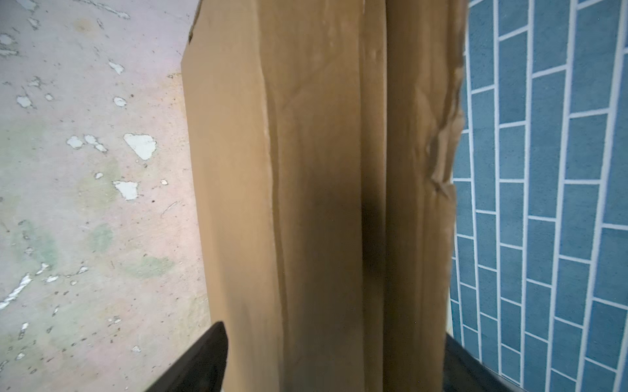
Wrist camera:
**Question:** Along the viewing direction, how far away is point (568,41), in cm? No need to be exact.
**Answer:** 30 cm

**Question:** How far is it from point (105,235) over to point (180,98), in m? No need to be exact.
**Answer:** 0.12 m

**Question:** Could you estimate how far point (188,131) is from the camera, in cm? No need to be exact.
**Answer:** 19 cm

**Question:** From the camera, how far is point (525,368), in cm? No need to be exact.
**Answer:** 49 cm

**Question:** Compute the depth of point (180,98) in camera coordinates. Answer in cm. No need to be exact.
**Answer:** 19 cm

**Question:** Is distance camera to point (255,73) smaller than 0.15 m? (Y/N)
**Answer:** Y

